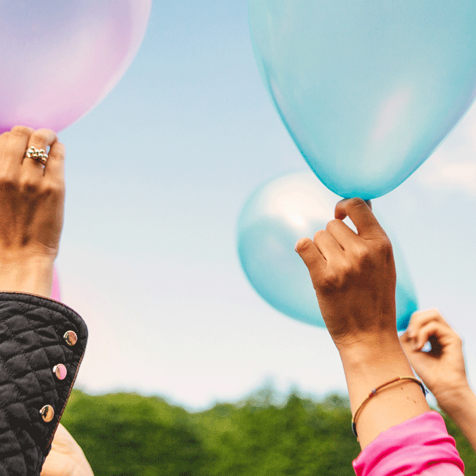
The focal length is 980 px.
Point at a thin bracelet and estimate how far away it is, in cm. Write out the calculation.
Pixel: (379, 390)
Endpoints: (350, 422), (416, 378)
Span in the image = sqrt((416 - 350)**2 + (422 - 378)**2) = 79 px
True span ~ 6.6 cm
Distance = focal length * true span / span in the image = 980 * 6.6 / 79 = 81.9 cm
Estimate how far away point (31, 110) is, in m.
1.136
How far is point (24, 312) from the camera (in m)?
0.760
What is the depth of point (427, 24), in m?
1.034
